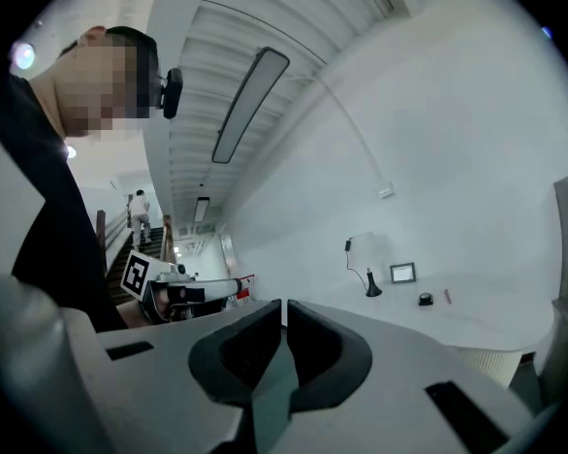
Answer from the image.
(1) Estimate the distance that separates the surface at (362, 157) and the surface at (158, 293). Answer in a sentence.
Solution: The actual distance between the surface at (362, 157) and the surface at (158, 293) is close to 1.12 m.
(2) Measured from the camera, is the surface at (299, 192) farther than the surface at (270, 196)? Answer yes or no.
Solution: no
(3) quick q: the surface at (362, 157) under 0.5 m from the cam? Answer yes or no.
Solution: no
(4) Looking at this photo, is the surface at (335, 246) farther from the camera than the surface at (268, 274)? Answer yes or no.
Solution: no
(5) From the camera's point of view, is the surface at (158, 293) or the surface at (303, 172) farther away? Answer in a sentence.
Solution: Of the surface at (303, 172) and the surface at (158, 293), the camera is farther from the surface at (303, 172).
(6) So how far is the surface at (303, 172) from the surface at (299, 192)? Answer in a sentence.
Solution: A string stretched from the surface at (303, 172) to the surface at (299, 192) would measure 0.19 m.
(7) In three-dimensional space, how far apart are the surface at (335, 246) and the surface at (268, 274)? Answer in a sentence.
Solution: Between the surface at (335, 246) and the surface at (268, 274), the distance is 1.10 m.
